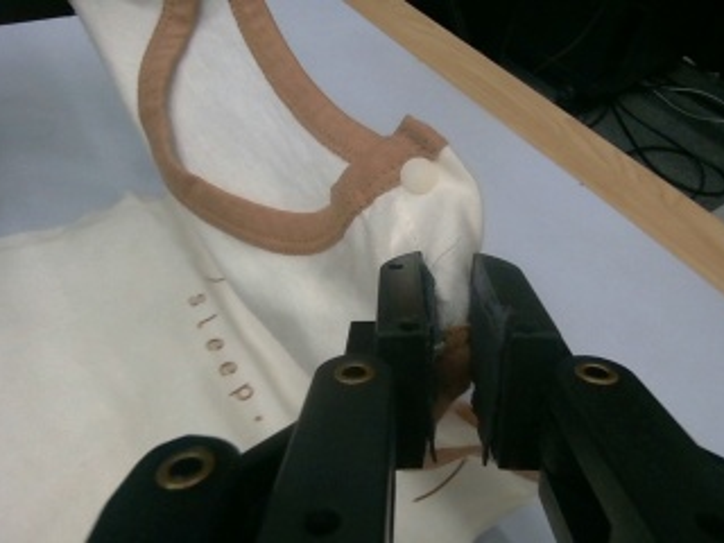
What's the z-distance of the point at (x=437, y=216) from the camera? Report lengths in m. Somewhere near 0.102 m.
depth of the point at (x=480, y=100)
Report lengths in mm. The depth is 461 mm.
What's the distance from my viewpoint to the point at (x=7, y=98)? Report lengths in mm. The depth is 376 mm.
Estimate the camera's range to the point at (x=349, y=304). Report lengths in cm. About 13.0 cm.
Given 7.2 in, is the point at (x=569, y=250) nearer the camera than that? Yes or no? No.
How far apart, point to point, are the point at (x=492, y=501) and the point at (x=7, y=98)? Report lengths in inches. My estimate is 16.6 in.
